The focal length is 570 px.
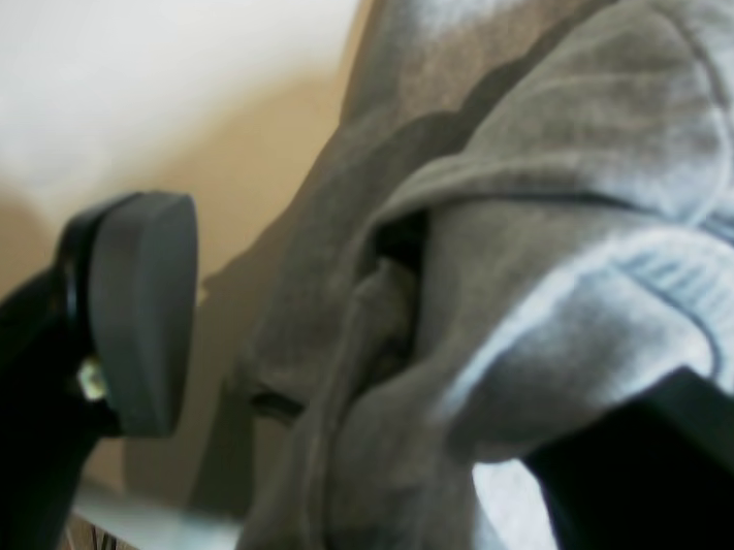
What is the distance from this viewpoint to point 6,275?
176 mm

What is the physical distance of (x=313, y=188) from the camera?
0.603 feet

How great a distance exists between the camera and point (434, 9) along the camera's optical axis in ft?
0.557

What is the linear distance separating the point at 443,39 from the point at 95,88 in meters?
0.113

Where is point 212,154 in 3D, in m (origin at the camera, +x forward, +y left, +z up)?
(0.189, 0.053, 0.041)

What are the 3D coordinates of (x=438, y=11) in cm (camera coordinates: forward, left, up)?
(17.0, -2.0, 7.7)

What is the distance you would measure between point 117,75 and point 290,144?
62 millimetres

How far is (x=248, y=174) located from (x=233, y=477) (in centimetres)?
10.4

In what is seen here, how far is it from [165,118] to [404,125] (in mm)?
82

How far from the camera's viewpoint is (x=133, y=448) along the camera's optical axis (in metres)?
0.184

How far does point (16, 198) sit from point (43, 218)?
11 mm

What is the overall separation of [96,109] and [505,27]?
5.21 inches

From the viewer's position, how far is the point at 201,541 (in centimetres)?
18.7

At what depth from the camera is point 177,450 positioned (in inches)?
7.33

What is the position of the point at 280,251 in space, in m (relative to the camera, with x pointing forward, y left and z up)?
(0.193, 0.030, 0.008)

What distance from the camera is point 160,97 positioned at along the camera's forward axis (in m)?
0.186

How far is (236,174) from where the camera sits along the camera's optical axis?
19.1 cm

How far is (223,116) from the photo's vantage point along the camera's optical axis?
0.191m
